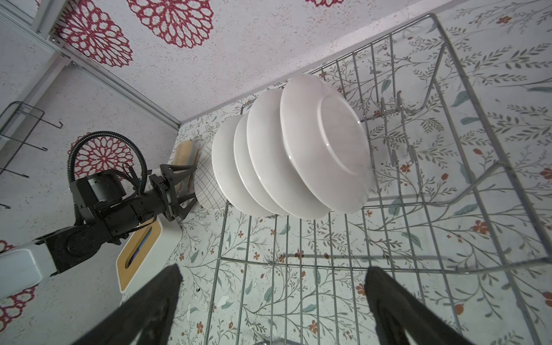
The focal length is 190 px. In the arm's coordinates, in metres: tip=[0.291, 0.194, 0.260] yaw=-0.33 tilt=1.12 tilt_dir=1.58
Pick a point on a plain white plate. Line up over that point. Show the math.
Plain white plate: pixel (284, 186)
Going straight down, the gripper lands at: (370, 286)
Gap right in the picture ≈ -0.049 m
Gap up in the picture ≈ 0.100 m
Picture right, in the arm's axes = (cos(yaw), sin(yaw)) = (cos(-0.33), sin(-0.33)) = (0.946, -0.324)
Picture up, in the arm's axes = (-sin(yaw), cos(yaw)) = (0.324, 0.946)
Move = gap right * picture right + gap up * picture up = -0.049 * (0.946, -0.324) + 0.100 * (0.324, 0.946) = (-0.014, 0.110) m
Goal = tip + move = (0.291, 0.194) + (-0.014, 0.110) = (0.277, 0.304) m
Length of the move = sqrt((-0.014)^2 + 0.110^2) = 0.111 m
Lined up before the move (within 0.02 m)? 0.111 >= 0.02, so no
